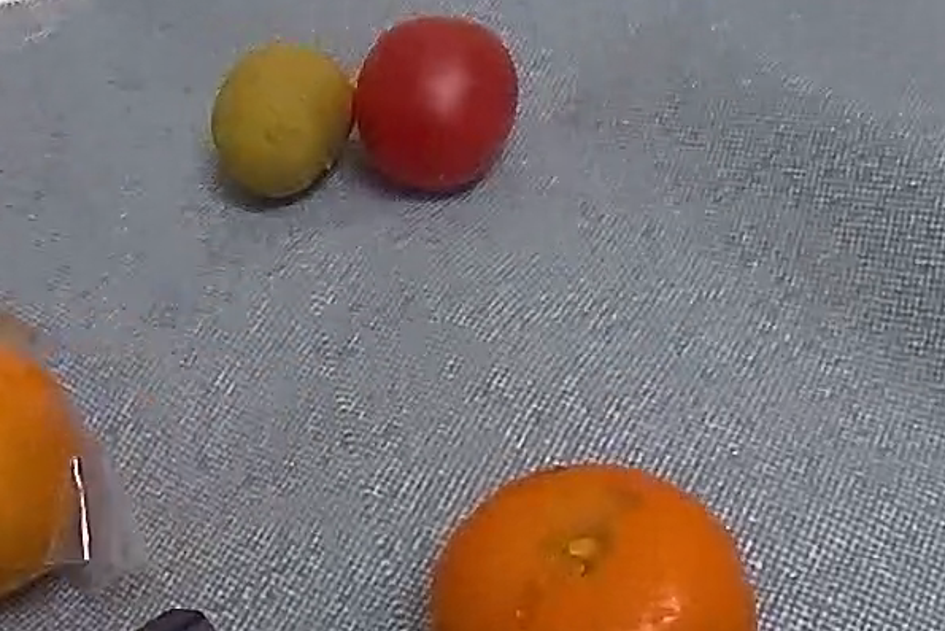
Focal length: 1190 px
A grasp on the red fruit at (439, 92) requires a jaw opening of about 2.9 cm.
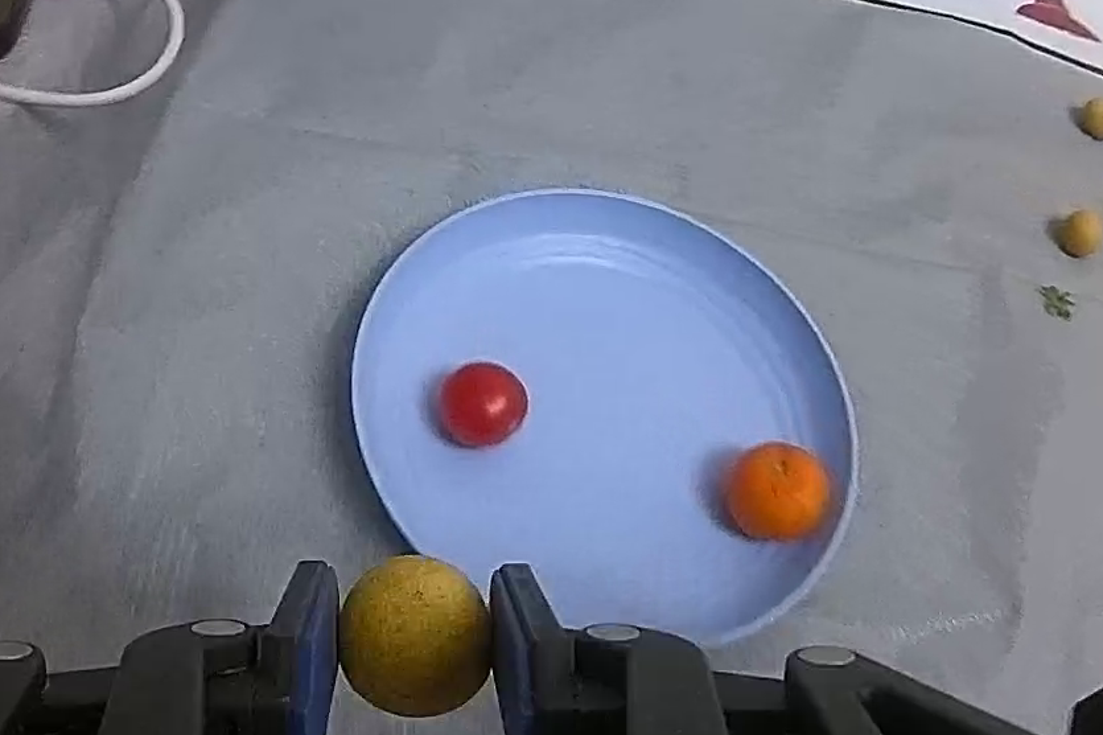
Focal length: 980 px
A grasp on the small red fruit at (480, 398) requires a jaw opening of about 3.2 cm.
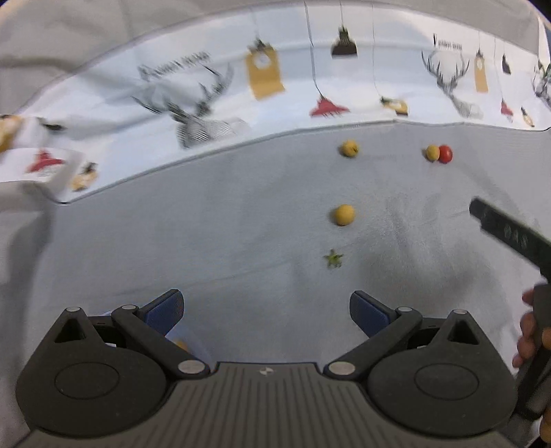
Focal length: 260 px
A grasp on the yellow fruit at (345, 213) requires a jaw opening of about 2.7 cm.
